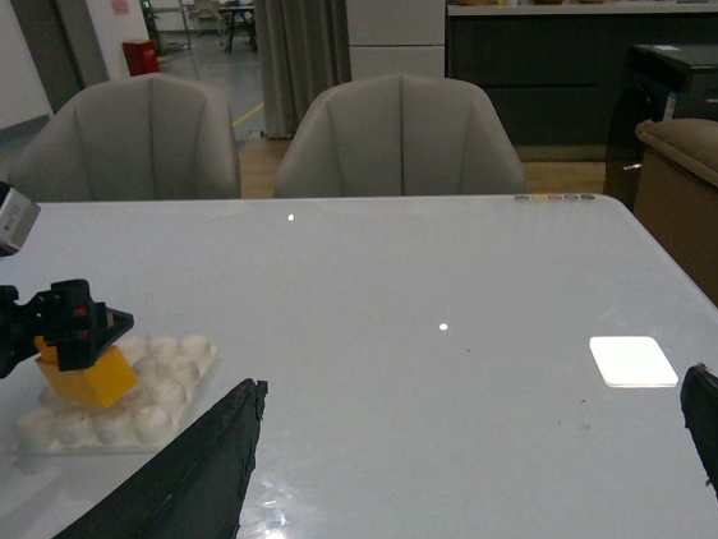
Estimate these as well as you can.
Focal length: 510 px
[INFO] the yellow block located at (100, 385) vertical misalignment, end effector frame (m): 0.200 down
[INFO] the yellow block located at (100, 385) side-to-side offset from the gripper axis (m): 0.245 to the left
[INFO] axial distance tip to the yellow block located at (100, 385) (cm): 21.4
